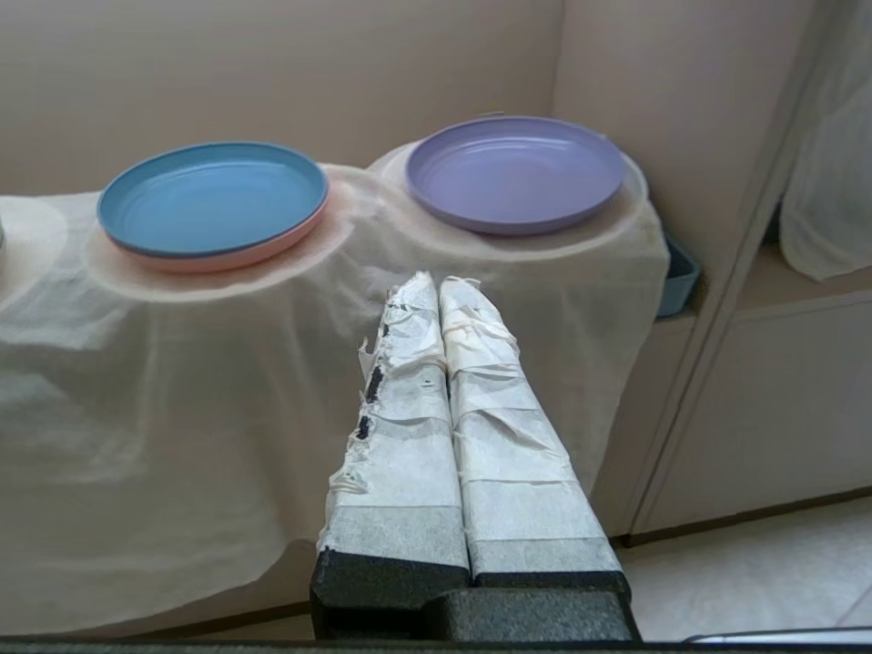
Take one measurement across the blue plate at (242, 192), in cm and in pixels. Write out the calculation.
Physical span ~ 19.3 cm
Edges: (101, 222), (323, 175)
Span in pixels = sqrt((323 - 101)**2 + (222 - 175)**2) = 227 px
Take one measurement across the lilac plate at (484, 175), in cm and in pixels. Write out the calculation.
Physical span ~ 19.2 cm
Edges: (407, 175), (623, 175)
Span in pixels = 623 - 407 = 216 px
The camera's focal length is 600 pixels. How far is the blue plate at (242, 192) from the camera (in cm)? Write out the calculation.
Depth = focal length * physical span / span in pixels = 600 * 19.3 / 227 = 51.0 cm
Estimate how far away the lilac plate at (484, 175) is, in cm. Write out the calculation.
Depth = focal length * physical span / span in pixels = 600 * 19.2 / 216 = 53.3 cm
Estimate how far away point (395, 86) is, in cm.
69.1
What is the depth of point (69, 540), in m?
0.437
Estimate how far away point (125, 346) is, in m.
0.436
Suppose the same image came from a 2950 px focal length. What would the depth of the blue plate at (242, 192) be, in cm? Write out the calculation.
Depth = focal length * physical span / span in pixels = 2950 * 19.3 / 227 = 250.8 cm
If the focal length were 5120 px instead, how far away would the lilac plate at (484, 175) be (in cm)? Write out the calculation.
Depth = focal length * physical span / span in pixels = 5120 * 19.2 / 216 = 455.1 cm
